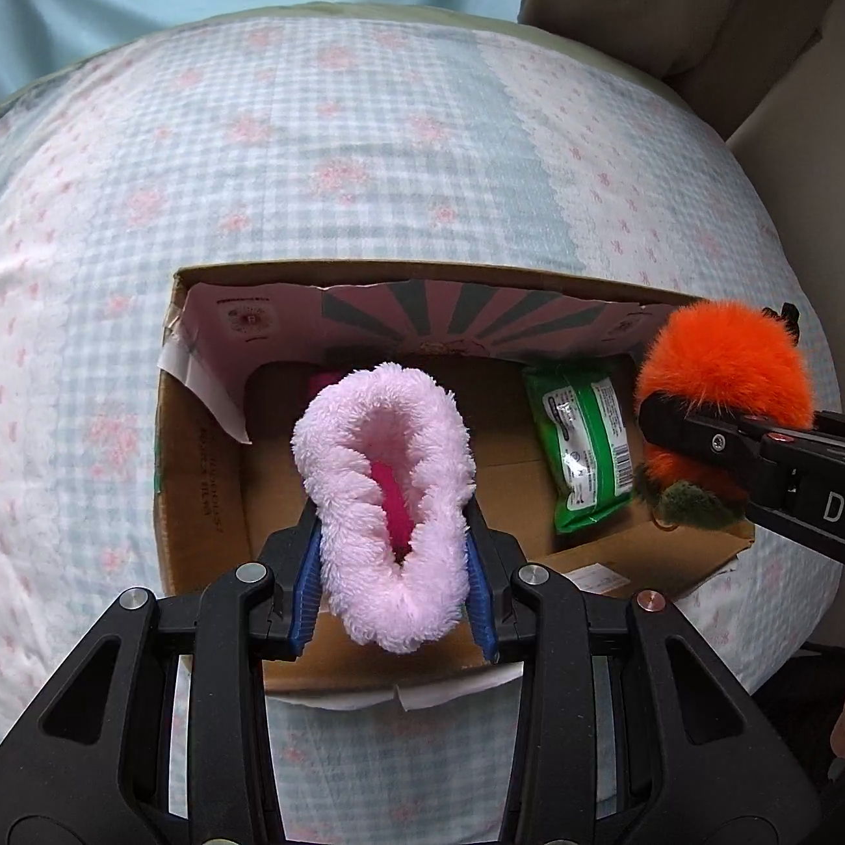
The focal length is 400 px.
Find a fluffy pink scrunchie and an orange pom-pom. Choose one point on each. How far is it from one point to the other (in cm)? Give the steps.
Fluffy pink scrunchie: pixel (387, 415), depth ≈ 10.5 cm
Orange pom-pom: pixel (716, 353), depth ≈ 9.2 cm
Offset across the image ≈ 10.1 cm
Depth offset = 10.5 - 9.2 = 1.3 cm
Total distance = √(offset across the image² + depth offset²) = √(10.1² + 1.3²) = 10.2 cm
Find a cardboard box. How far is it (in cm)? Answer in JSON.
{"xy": [221, 491], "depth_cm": 18.4}
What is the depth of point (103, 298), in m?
0.239
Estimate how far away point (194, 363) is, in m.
0.160
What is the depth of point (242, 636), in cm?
5.9
